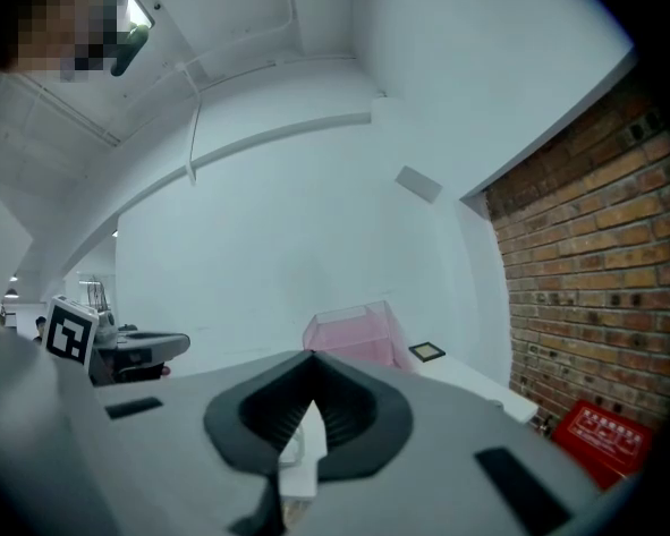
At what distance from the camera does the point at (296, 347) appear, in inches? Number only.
30.2

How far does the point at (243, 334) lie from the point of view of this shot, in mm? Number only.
767

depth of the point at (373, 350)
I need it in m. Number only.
0.444

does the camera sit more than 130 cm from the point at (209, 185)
no

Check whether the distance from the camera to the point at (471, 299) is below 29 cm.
no

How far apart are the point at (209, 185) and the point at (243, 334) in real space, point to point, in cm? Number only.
93.3

